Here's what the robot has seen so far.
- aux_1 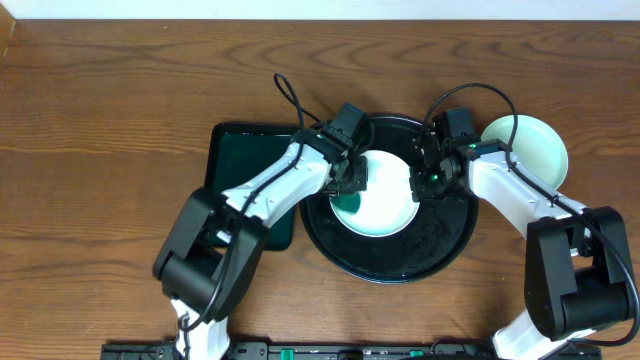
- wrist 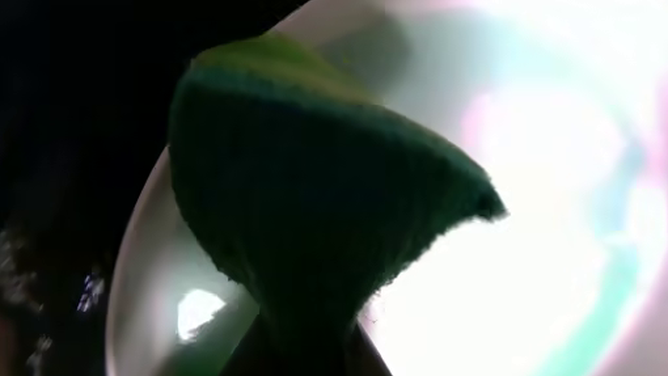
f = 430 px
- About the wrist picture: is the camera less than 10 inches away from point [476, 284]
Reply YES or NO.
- YES
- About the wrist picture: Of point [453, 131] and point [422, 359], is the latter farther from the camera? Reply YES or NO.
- YES
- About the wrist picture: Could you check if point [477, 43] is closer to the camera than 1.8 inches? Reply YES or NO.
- NO
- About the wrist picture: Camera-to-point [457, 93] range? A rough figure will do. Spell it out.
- five inches
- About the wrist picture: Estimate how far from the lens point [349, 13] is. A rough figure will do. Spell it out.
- four inches
